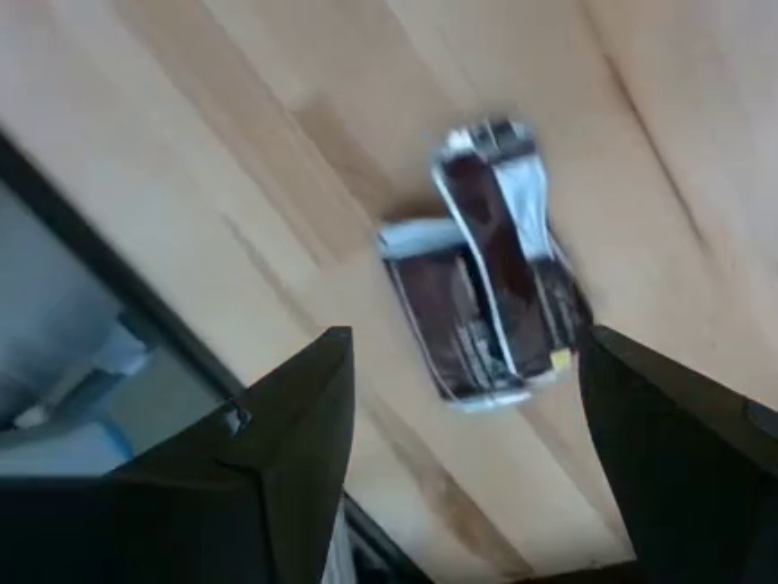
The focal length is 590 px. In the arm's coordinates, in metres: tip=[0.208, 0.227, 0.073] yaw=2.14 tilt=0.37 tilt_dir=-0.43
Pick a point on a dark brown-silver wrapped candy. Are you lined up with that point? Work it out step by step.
Dark brown-silver wrapped candy: at (488, 271)
Where the gripper would land: (540, 211)
Error right in the image ≈ -0.013 m
Error up in the image ≈ -0.020 m
Image right, in the arm's axes = (cos(yaw), sin(yaw)) = (cos(2.14), sin(2.14)) = (-0.539, 0.842)
Image up, in the arm's axes = (-sin(yaw), cos(yaw)) = (-0.842, -0.539)
Move = error right × image right + error up × image up = -0.013 × (-0.539, 0.842) + (-0.020) × (-0.842, -0.539) = (0.024, 0.000) m
Goal = tip + move = (0.208, 0.227) + (0.024, 0.000) = (0.232, 0.227) m
Distance to move = √(0.024² + 0.000²) = 0.024 m
Lined up (within 0.02 m)? 0.024 ≥ 0.02, so no
